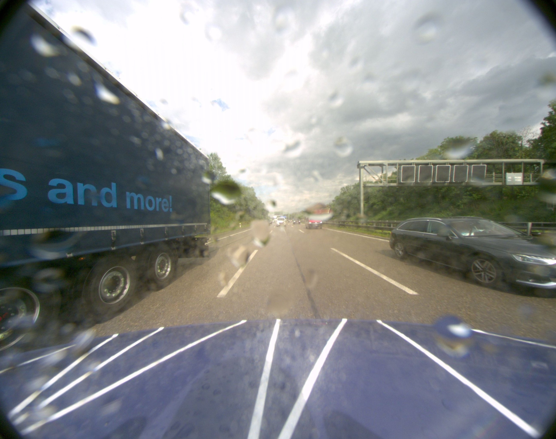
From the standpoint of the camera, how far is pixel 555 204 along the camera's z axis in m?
22.6

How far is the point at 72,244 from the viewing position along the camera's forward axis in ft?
8.25

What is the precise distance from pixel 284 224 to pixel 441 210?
34038 mm

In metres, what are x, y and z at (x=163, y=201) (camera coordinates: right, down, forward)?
(-2.64, -0.47, 4.46)

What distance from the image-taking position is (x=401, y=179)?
21515mm

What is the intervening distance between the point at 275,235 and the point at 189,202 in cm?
1450

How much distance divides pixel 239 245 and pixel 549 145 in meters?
36.9

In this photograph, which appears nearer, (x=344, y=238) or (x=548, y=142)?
(x=344, y=238)

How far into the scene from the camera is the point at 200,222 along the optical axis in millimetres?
6505

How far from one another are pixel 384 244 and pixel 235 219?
46.9 meters

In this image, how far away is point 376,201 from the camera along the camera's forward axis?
221 ft

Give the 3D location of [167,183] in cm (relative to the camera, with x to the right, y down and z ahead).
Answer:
(-267, -92, 469)

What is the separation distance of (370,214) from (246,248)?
74.8m

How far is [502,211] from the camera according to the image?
100.0 feet

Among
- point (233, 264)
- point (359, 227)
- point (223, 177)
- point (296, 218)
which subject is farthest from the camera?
point (296, 218)

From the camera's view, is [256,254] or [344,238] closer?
[256,254]

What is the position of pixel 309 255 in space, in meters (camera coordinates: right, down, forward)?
(1.32, 1.49, 8.54)

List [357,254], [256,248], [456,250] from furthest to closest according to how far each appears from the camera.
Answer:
1. [256,248]
2. [357,254]
3. [456,250]

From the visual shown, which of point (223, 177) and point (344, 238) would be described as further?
point (223, 177)

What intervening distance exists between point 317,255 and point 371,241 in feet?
20.1

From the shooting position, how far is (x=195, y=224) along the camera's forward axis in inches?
237

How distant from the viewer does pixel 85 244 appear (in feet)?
8.69

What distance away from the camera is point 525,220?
85.5 ft
